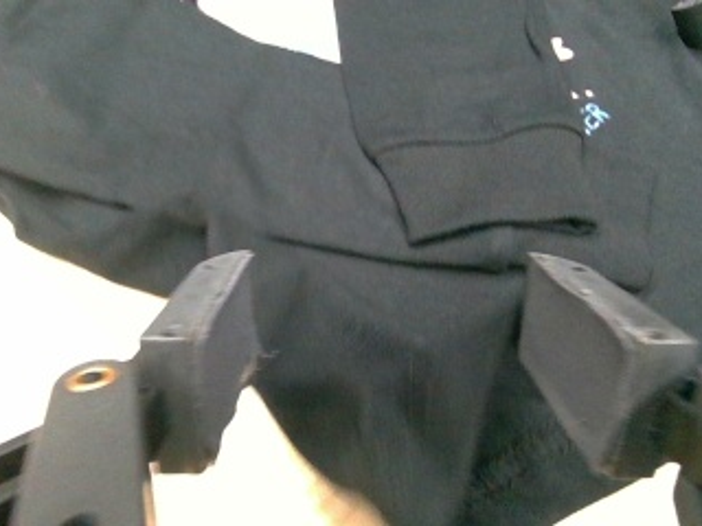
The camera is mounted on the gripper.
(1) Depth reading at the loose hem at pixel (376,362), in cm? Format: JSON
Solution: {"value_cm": 15.6}
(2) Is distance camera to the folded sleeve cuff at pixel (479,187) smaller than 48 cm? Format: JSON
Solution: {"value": true}
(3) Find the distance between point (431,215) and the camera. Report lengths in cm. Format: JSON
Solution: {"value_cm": 18.1}
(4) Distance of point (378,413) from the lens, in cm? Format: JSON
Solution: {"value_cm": 15.2}
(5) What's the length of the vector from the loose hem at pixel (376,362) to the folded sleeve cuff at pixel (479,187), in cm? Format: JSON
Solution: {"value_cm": 8.4}
